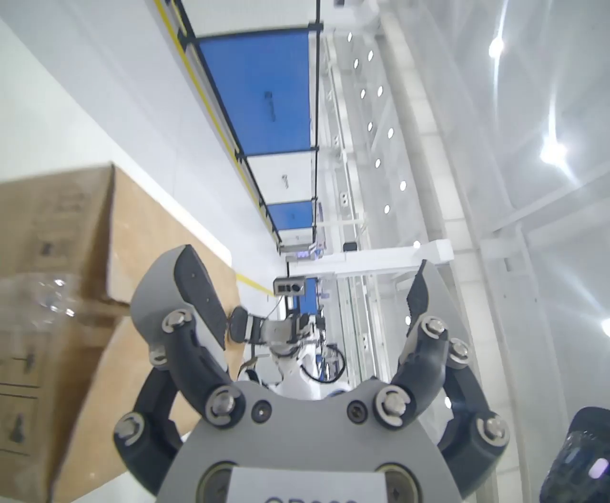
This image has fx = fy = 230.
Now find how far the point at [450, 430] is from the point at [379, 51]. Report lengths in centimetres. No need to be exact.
Looks like 933 centimetres.

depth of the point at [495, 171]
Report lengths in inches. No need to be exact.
173 inches from the camera.

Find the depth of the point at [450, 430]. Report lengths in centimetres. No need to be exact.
7 centimetres, roughly.

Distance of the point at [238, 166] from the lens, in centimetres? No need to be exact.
Estimated at 309 centimetres.

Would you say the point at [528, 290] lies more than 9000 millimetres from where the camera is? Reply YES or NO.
NO.

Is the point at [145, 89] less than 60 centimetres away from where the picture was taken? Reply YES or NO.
NO.

